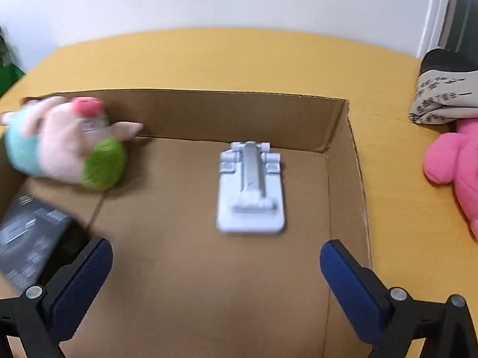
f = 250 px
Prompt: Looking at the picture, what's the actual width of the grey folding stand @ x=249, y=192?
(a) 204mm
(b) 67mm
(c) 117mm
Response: (b)

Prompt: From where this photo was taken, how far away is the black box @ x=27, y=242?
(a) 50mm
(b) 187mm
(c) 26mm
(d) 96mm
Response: (b)

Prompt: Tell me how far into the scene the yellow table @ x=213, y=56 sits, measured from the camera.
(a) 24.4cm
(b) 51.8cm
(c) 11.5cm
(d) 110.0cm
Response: (b)

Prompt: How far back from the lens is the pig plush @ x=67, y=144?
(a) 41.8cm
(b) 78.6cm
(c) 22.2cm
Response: (c)

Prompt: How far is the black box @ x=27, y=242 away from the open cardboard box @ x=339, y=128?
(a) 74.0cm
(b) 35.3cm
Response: (b)

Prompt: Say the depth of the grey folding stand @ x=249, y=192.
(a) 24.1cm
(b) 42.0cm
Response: (a)

